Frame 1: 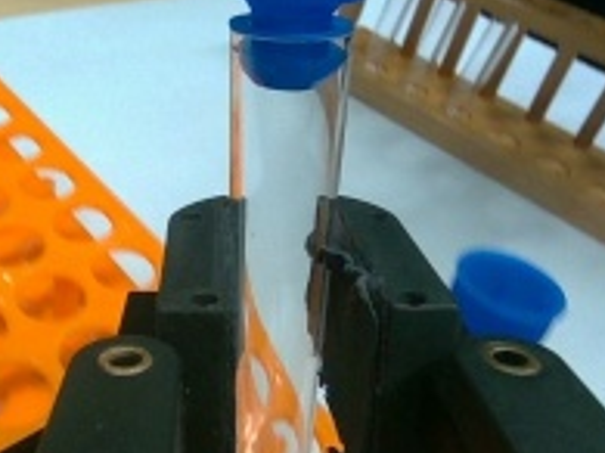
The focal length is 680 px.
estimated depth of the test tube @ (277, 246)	0.080 metres
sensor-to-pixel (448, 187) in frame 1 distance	0.359 metres
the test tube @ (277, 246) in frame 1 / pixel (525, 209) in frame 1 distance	0.304 metres
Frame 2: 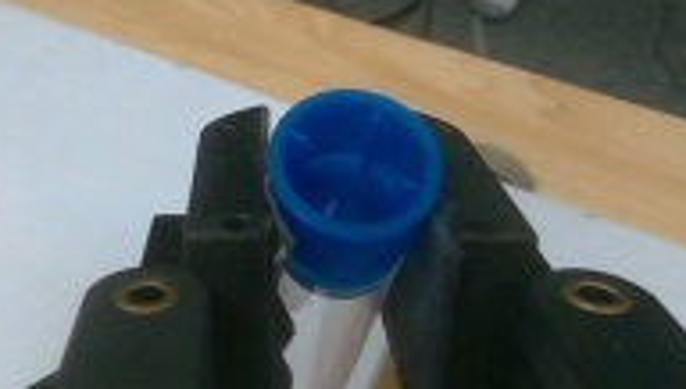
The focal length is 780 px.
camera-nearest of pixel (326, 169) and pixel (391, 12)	Pixel (326, 169)
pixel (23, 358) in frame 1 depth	0.152 metres
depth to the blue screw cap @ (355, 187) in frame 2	0.086 metres
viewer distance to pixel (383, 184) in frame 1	0.345 metres
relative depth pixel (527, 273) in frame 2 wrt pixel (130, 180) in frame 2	-0.255 metres
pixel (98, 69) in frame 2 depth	0.376 metres
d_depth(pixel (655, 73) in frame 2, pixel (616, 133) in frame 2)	0.967 metres
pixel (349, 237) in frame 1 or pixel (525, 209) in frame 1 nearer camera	Pixel (349, 237) in frame 1
